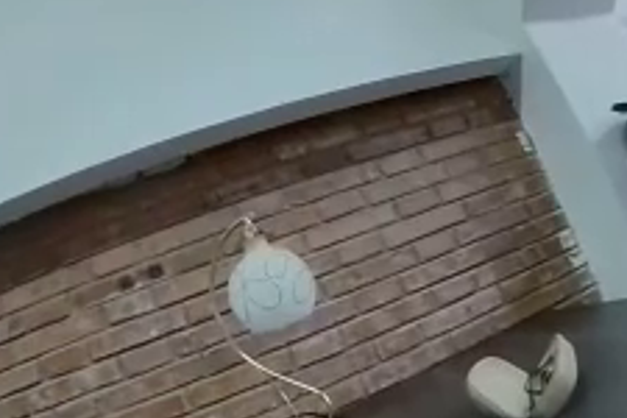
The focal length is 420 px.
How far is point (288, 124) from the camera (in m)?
1.032
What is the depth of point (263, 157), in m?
1.002
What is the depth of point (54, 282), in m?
0.845
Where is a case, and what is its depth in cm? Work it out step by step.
Pixel: (522, 383)
Edges: (472, 403), (579, 370)
Size in pixels = √((579 - 472)² + (403 - 370)²) = 112 px
True size ≈ 12.4 cm
Distance = focal length · true size / size in pixels = 420 · 12.4 / 112 = 46.5 cm
